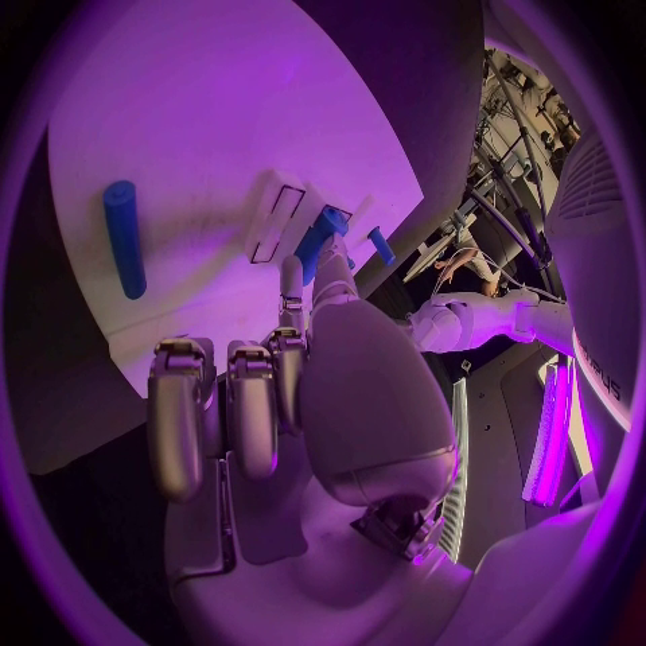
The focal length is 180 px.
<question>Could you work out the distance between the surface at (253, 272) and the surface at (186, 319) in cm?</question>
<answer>Roughly 7 cm</answer>
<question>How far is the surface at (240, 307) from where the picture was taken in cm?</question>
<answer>Roughly 19 cm</answer>
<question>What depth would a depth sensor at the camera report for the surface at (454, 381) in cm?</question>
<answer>Roughly 248 cm</answer>
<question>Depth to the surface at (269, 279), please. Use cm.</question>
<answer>Roughly 18 cm</answer>
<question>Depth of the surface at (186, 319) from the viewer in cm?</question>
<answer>Roughly 14 cm</answer>
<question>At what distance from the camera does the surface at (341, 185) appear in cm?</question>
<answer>Roughly 13 cm</answer>
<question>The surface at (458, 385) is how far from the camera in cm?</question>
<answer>Roughly 239 cm</answer>
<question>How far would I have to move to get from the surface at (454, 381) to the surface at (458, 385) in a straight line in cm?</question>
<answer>Roughly 10 cm</answer>
